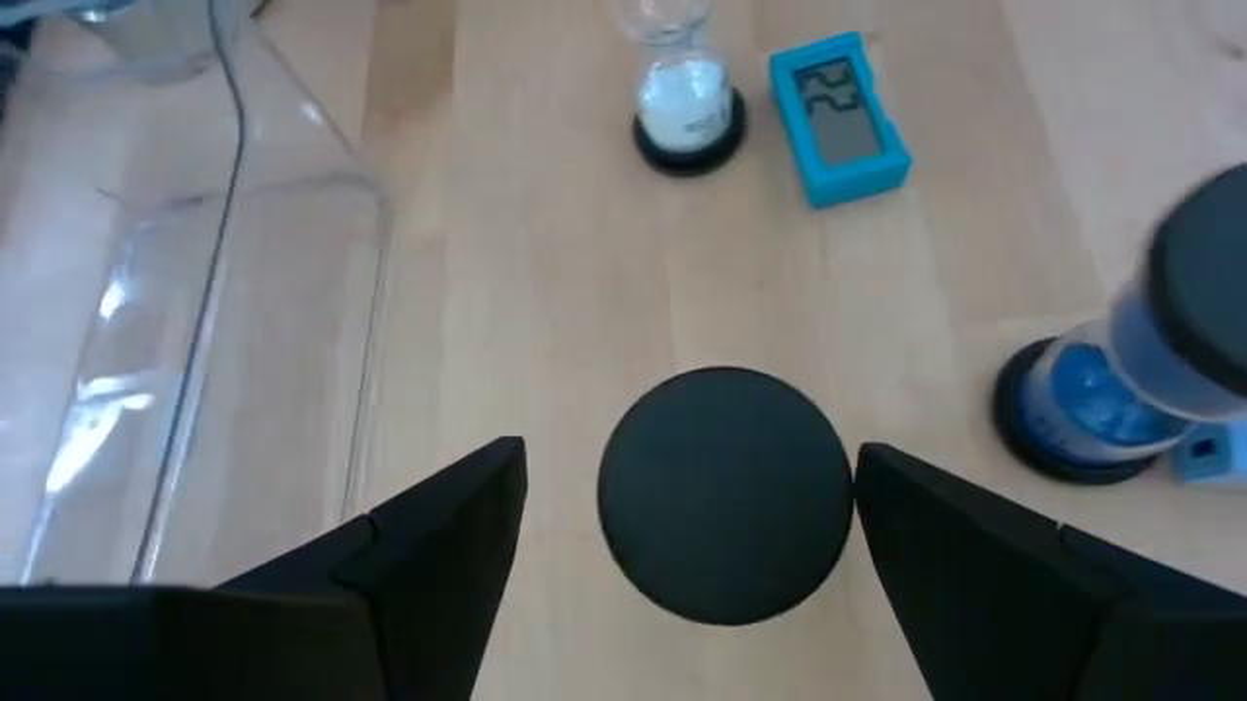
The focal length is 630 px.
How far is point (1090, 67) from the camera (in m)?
0.229
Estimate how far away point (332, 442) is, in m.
0.250
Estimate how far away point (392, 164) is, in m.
0.291
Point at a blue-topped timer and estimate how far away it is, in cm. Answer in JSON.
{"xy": [850, 152], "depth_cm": 22.6}
